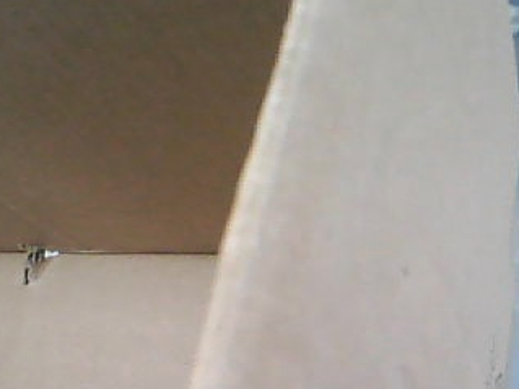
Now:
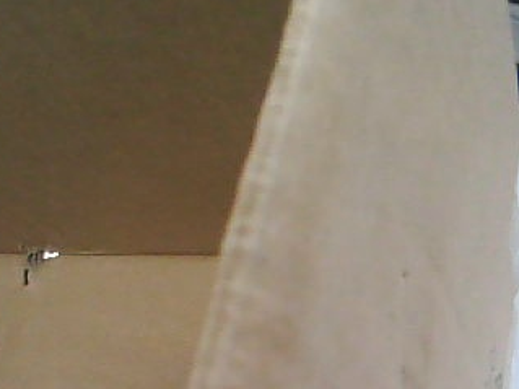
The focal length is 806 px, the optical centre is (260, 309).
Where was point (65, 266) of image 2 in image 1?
[66, 264]
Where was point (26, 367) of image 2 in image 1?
[30, 367]
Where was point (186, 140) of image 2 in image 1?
[189, 142]
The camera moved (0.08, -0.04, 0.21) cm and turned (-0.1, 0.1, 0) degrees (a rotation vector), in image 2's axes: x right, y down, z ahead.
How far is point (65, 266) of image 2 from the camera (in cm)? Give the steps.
Match in image 1: (66, 264)
Lens distortion: small
Without the rotation = (66, 264) rotated by (0.1, -0.1, 0) degrees = (64, 263)
Parallax in y = 263 − 266 = -3 px, too small to triangulate
Estimated depth ≈ 39.5 cm
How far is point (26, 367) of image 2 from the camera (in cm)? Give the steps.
Match in image 1: (30, 367)
Lens distortion: small
Without the rotation = (30, 367) rotated by (0.1, -0.1, 0) degrees = (29, 366)
Parallax in x = 29 − 26 = 3 px, too small to triangulate
Estimated depth ≈ 38.0 cm
